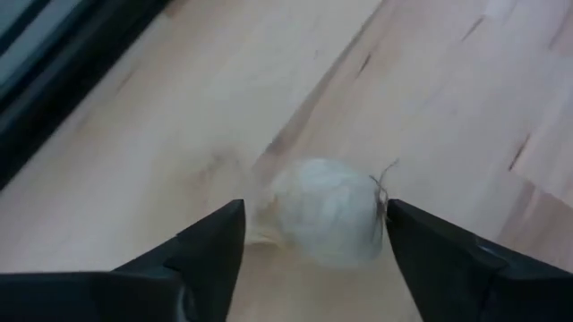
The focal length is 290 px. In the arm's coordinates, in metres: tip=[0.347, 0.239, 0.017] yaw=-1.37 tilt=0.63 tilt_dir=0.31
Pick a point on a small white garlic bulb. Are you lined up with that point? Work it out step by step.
Small white garlic bulb: pixel (324, 210)
Spot straight below the gripper: (316, 214)
Error right in the image ≈ 0.003 m
Error up in the image ≈ 0.000 m
Image right, in the arm's axes = (cos(yaw), sin(yaw)) = (cos(-1.37), sin(-1.37)) = (0.199, -0.980)
Image up, in the arm's axes = (-sin(yaw), cos(yaw)) = (0.980, 0.199)
Move = error right × image right + error up × image up = 0.003 × (0.199, -0.980) + 0.000 × (0.980, 0.199) = (0.001, -0.003) m
Target = tip + move = (0.347, 0.239) + (0.001, -0.003) = (0.348, 0.236) m
Distance to move = √(0.001² + (-0.003)²) = 0.003 m
Lined up (within 0.02 m)? 0.003 < 0.02, so yes
